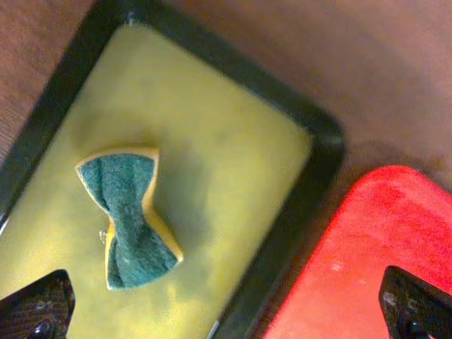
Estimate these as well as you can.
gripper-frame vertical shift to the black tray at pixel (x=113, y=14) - 77 mm up
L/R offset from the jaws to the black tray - 76 mm to the left
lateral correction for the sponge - left
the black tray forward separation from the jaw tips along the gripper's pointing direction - 160 mm
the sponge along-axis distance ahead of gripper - 109 mm
